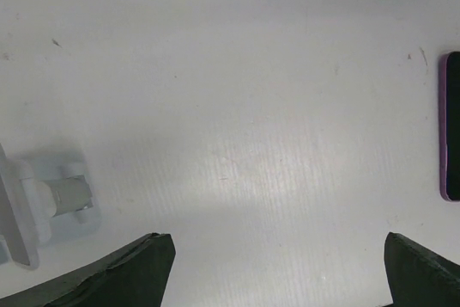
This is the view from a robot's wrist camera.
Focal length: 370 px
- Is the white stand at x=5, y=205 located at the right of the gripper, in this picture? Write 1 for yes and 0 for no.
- 0
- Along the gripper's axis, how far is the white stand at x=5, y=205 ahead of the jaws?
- 25 mm in the pointing direction.
